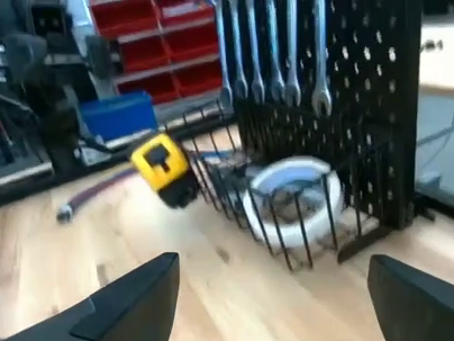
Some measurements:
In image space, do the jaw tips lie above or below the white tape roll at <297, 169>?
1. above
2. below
2.
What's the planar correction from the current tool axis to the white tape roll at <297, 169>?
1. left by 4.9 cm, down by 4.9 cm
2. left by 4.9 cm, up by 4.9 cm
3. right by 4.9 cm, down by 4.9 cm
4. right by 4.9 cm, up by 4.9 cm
3.
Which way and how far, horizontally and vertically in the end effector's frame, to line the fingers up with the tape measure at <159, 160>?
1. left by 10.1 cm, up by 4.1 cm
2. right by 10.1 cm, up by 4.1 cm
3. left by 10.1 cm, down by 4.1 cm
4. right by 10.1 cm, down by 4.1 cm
3.
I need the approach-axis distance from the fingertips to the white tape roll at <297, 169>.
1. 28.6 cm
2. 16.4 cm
1.
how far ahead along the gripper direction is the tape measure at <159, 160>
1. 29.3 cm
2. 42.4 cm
1.
